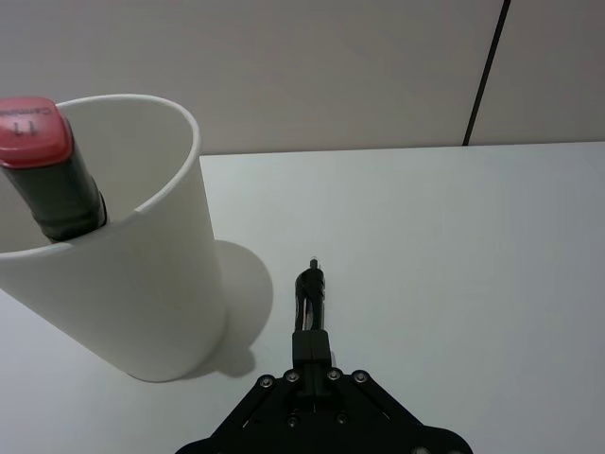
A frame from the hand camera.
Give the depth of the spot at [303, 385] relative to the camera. roughly 13.4 cm
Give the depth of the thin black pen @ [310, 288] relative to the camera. roughly 19.5 cm
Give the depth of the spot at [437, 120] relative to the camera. roughly 29.7 cm
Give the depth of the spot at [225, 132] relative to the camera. roughly 30.2 cm
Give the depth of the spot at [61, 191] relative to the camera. roughly 7.6 cm
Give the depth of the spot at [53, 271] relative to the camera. roughly 9.7 cm
